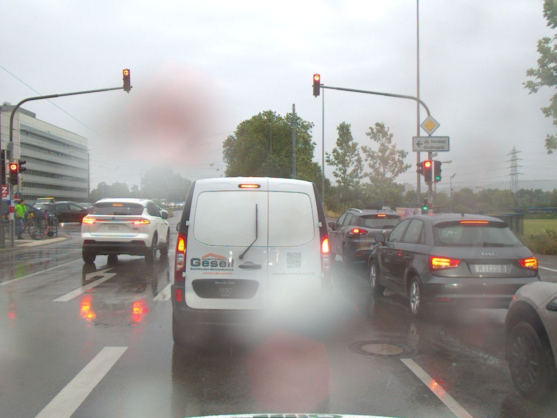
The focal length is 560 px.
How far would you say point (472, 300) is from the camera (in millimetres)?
7224

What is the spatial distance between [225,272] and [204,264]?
0.24m

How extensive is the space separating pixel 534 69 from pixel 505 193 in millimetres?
6401

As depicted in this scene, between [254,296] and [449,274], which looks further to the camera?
[449,274]

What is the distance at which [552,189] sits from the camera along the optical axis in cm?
2196

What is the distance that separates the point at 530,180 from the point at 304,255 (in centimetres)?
1918

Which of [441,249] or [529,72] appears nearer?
[441,249]

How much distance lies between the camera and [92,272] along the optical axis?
557 inches

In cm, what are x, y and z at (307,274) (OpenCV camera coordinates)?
(30, 64, 579)

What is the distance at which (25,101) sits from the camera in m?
22.5

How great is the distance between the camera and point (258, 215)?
577 centimetres

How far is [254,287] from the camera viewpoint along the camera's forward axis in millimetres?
5734

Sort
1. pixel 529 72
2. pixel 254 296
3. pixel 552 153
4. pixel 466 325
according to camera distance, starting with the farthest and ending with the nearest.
pixel 552 153, pixel 529 72, pixel 466 325, pixel 254 296

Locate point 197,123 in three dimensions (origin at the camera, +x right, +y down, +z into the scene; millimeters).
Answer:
(-810, -823, 5637)

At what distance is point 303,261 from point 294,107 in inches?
2464

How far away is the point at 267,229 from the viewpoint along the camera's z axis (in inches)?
227

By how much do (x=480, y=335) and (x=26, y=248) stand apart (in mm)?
16493

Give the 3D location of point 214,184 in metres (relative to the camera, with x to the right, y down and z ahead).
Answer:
(-0.66, -0.25, 5.80)

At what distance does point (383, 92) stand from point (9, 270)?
1671 centimetres

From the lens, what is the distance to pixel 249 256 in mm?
5748

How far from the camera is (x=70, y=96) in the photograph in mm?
22665

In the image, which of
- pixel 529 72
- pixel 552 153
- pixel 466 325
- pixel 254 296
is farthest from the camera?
pixel 552 153
